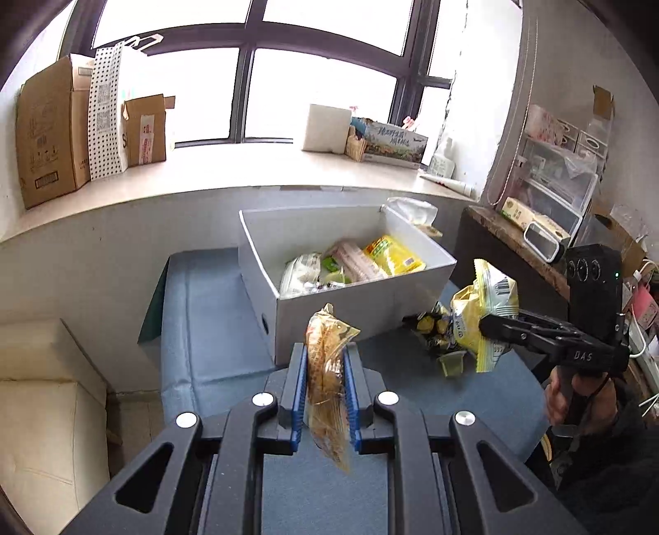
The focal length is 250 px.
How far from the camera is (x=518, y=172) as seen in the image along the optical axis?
651mm

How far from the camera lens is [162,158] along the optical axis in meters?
0.556

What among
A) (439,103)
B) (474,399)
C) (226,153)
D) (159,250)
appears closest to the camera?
(474,399)

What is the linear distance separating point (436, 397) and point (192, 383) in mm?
323

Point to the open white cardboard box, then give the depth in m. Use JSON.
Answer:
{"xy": [391, 302], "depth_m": 0.333}

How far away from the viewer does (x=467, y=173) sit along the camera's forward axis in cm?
74.9

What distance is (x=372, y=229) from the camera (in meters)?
0.509

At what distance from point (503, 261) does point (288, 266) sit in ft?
3.766

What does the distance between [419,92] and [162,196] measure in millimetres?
1139

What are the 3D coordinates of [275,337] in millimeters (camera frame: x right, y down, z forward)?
(-55, 58, 274)

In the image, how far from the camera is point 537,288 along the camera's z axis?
93.4cm

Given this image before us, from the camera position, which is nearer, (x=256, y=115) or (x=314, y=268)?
(x=314, y=268)

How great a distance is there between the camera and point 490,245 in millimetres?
939

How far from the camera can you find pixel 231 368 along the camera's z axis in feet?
0.969

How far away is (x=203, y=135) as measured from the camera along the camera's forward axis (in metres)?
0.769

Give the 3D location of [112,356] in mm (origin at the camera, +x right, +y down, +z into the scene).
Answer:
(-631, 210, 530)

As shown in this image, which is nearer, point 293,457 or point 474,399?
point 293,457

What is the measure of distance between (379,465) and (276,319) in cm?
20.2

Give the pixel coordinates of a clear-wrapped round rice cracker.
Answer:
[328,362]
